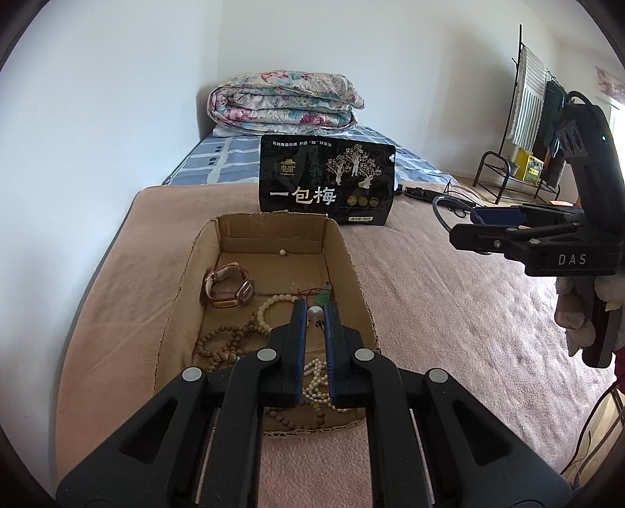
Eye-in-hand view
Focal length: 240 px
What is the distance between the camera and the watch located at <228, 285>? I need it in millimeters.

286

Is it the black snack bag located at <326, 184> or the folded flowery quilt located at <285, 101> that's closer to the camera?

black snack bag

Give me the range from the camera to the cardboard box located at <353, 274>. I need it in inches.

9.6

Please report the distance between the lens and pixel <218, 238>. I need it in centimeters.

32.5

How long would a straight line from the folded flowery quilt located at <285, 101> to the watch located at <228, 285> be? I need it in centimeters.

98.4

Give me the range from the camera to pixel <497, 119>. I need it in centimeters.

157.7

